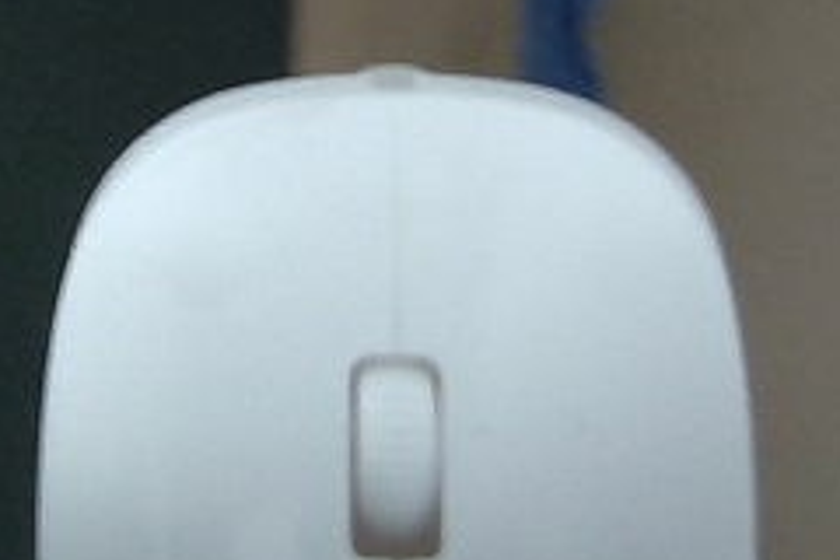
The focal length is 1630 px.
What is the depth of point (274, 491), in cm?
13.2
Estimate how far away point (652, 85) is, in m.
0.189
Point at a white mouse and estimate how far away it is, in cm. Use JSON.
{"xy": [397, 551], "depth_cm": 13.2}
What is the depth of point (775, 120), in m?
0.189
